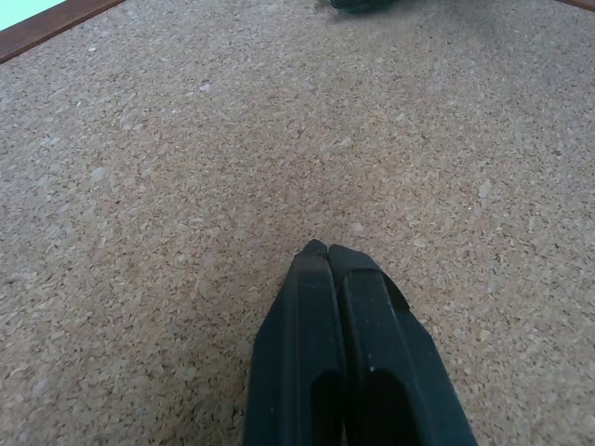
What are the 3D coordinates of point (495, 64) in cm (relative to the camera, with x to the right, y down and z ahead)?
(8.6, -7.1, 15.9)

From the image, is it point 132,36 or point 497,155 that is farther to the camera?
point 132,36

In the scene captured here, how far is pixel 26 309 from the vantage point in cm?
9.8

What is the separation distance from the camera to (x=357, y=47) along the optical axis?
0.532 ft

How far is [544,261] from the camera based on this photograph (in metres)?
0.108

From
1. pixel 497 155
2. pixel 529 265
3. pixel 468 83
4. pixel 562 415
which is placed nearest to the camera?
pixel 562 415

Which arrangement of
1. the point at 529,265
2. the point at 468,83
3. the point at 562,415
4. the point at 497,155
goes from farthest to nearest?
the point at 468,83
the point at 497,155
the point at 529,265
the point at 562,415

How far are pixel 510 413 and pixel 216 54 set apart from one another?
0.164m

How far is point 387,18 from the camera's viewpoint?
0.577ft

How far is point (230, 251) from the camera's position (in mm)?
108

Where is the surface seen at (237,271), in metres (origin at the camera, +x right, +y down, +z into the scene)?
(-0.017, 0.013, 0.105)

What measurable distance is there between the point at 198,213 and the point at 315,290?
0.057 metres

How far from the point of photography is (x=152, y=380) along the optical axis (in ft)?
0.293

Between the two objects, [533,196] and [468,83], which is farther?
[468,83]

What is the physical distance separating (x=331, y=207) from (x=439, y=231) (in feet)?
0.111

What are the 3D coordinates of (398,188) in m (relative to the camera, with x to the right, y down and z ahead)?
(0.033, -0.013, 0.122)

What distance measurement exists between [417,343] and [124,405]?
2.74 inches

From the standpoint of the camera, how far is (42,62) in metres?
0.154

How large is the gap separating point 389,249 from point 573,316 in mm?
53

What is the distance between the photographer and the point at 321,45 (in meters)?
0.162

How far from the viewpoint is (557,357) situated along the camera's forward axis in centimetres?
9.4

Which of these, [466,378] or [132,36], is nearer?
[466,378]

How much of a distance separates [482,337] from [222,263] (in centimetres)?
7.3
